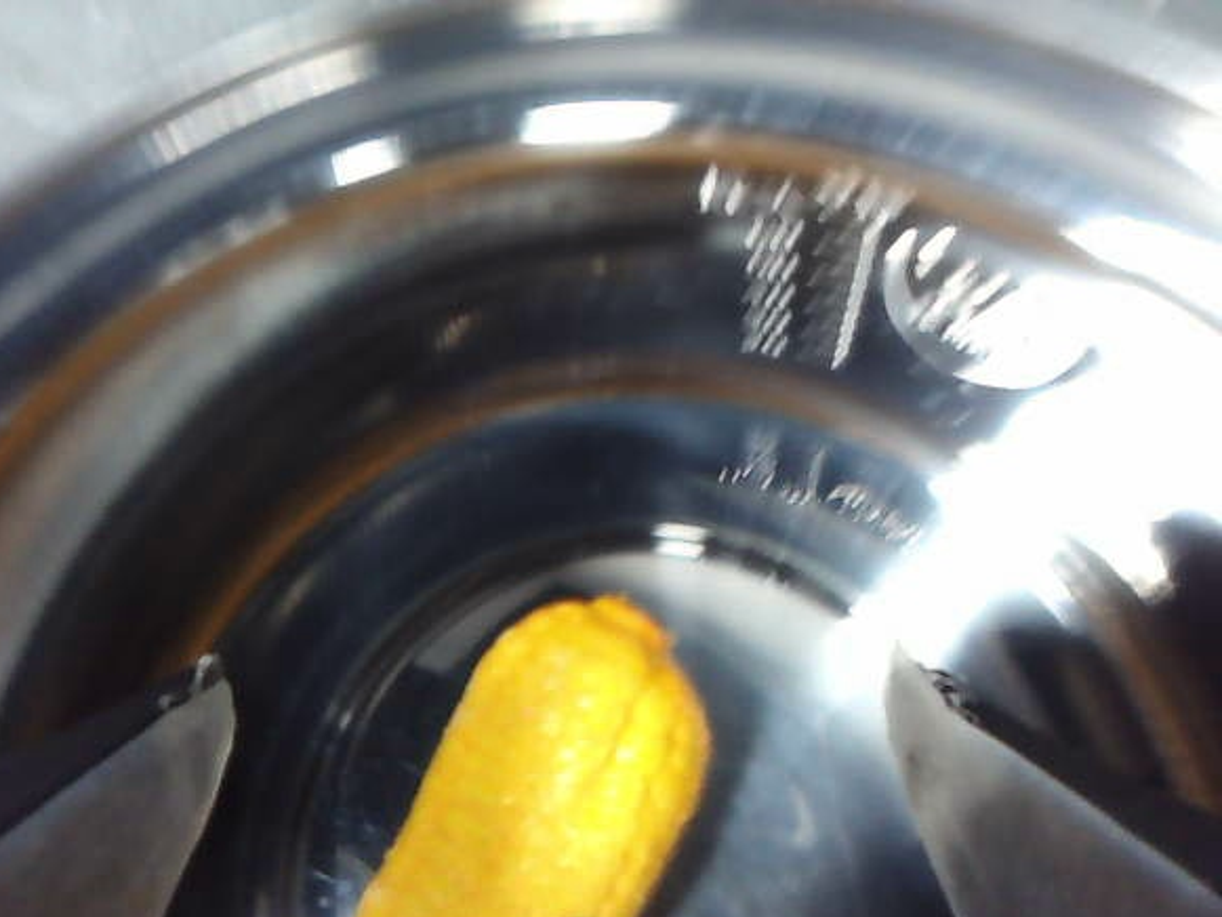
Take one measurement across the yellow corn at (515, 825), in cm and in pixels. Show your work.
Actual span ≈ 4.0 cm
Endpoints: (424, 780), (650, 892)
Apparent span = √((650 − 424)² + (892 − 780)²) = 252 px
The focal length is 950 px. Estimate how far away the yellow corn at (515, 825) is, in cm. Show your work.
Distance = focal length × actual span / apparent span = 950 × 4.0 / 252 = 15.1 cm
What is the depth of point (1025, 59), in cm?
11.4
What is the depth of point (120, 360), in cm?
13.7
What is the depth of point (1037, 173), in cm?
11.8
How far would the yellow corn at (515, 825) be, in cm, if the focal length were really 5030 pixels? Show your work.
Distance = focal length × actual span / apparent span = 5030 × 4.0 / 252 = 79.8 cm
